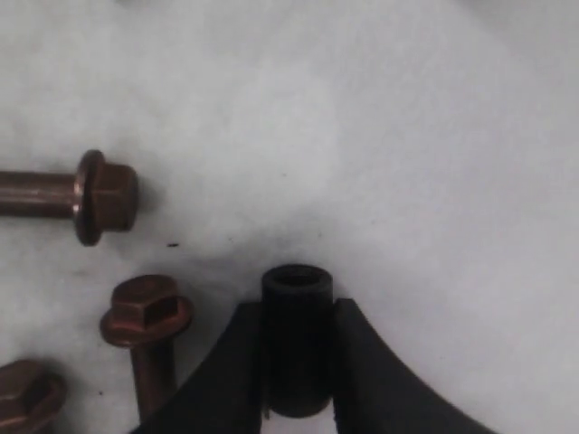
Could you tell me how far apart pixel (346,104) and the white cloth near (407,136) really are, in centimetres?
1.9 centimetres
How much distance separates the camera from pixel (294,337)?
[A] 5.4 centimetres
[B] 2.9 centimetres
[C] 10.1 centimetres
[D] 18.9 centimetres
[C]
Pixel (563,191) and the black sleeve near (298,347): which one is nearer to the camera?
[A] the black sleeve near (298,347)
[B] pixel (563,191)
[A]
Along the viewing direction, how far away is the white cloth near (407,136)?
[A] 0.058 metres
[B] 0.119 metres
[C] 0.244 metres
[B]
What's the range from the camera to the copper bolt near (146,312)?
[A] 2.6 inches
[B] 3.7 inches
[B]
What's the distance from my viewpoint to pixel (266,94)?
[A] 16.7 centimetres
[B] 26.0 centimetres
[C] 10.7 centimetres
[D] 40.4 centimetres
[C]
